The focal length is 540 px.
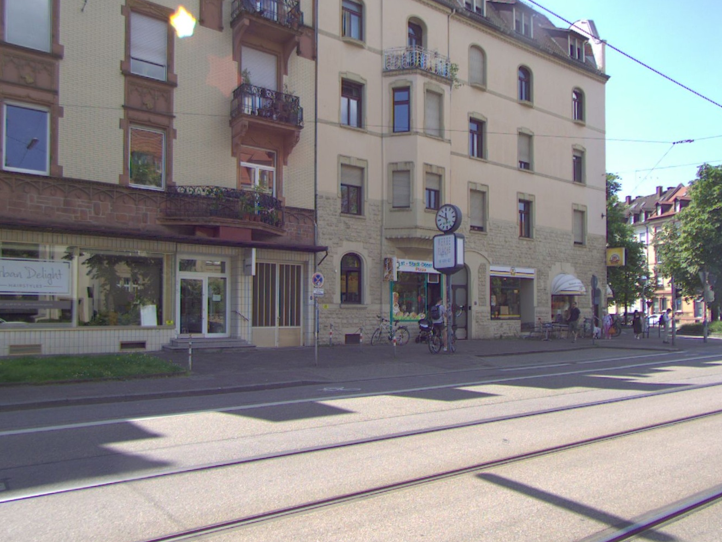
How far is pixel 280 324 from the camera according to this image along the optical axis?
2013cm

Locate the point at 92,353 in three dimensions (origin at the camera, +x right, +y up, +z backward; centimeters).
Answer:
(-676, -199, -1307)

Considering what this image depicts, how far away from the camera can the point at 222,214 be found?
17.7 metres

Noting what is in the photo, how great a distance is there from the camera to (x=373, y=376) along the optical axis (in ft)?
44.0

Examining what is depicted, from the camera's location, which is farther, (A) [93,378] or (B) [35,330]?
(B) [35,330]

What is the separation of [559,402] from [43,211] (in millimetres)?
14420

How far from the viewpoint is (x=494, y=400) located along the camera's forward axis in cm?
917

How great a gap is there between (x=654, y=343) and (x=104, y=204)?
933 inches

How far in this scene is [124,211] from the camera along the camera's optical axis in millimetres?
16601

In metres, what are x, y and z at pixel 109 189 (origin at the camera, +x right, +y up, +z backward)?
(-7.82, 2.43, -16.32)

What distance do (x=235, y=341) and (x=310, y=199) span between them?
630 centimetres

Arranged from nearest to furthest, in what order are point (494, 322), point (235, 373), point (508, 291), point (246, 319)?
point (235, 373) < point (246, 319) < point (494, 322) < point (508, 291)

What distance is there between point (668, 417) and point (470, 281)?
18.7 metres

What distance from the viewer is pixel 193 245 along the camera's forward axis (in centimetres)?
1789

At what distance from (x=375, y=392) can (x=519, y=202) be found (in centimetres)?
2232

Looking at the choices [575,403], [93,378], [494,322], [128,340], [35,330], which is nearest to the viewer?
[575,403]

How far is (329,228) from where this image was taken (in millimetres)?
21457

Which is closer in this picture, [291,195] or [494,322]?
[291,195]

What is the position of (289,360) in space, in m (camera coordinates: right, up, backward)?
(-2.04, -2.44, -15.11)

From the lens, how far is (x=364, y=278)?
73.8 feet

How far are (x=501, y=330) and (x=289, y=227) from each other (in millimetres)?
12990

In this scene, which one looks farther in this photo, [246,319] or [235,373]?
[246,319]

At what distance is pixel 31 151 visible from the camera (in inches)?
696
